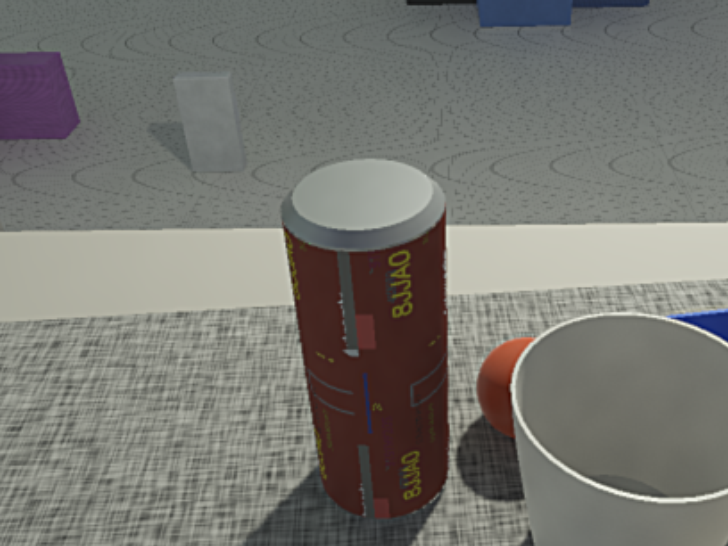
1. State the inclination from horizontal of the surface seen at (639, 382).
82 deg
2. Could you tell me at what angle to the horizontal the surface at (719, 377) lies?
84 deg
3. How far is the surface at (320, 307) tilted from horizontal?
90 deg
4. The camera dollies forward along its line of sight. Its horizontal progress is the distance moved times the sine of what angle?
54 deg
